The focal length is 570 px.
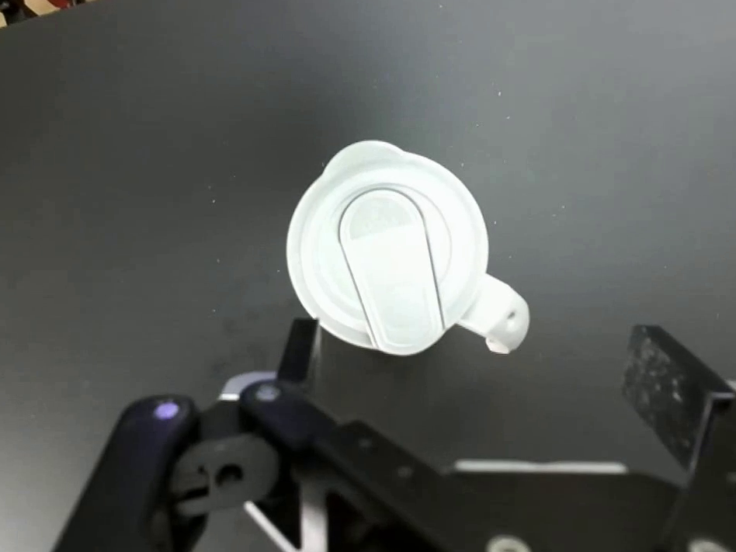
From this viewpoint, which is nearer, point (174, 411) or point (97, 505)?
point (97, 505)

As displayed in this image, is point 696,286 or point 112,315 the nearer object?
point 696,286

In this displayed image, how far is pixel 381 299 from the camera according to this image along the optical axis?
0.240m

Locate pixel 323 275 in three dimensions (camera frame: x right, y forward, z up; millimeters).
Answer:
(-19, 240, 0)

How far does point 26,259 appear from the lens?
19.89 inches

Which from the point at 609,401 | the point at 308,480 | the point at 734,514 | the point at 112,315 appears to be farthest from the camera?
the point at 112,315

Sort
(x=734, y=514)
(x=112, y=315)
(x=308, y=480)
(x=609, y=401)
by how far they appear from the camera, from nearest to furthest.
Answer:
(x=734, y=514), (x=308, y=480), (x=609, y=401), (x=112, y=315)

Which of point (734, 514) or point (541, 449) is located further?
point (541, 449)

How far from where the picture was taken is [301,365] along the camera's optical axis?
0.131m

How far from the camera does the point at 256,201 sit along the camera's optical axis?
1.628ft

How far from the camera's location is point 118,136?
51.0cm

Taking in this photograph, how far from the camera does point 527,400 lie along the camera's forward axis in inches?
18.33

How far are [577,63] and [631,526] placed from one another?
0.482 m

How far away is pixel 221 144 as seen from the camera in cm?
50.3

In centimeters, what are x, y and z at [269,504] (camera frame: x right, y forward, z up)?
(-2.0, 11.7, -4.7)

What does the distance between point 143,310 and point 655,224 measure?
43.9cm

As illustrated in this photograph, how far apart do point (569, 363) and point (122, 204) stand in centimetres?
40.7

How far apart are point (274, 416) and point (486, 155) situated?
41.7 centimetres

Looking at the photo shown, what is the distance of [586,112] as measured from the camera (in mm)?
485

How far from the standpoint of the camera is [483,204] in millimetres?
483

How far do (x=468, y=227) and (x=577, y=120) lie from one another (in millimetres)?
295

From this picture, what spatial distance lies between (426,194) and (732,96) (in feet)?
1.243

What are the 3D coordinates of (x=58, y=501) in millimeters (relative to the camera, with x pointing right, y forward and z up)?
(-263, 484, -192)
